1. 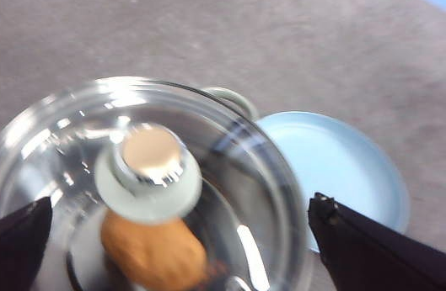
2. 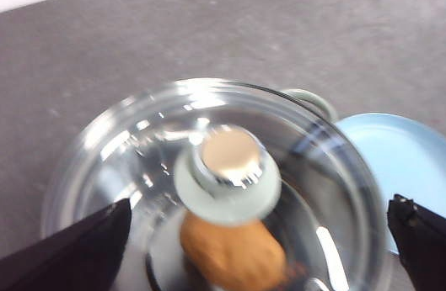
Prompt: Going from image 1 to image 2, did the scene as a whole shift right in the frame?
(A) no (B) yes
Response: B

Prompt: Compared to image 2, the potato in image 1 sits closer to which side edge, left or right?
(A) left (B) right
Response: A

